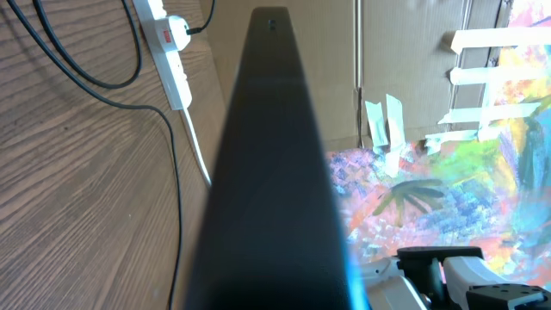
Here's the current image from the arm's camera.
How far do you reckon pixel (x=457, y=102) is from pixel (x=491, y=151) (centimeters)?

My estimate is 26.7 cm.

So how far away from us is pixel (x=459, y=154) in this picture (centimeters)?

102.4 cm, roughly.

Pixel (x=360, y=180) to pixel (x=405, y=151), how far (centimeters)?

Just about 19.3 cm.

Depth difference? pixel (x=360, y=180) vs. pixel (x=214, y=133). Use centimeters.

32.0 cm, approximately.

Estimate the distance between the camera and pixel (x=457, y=102). Use centimeters.

92.5 cm.

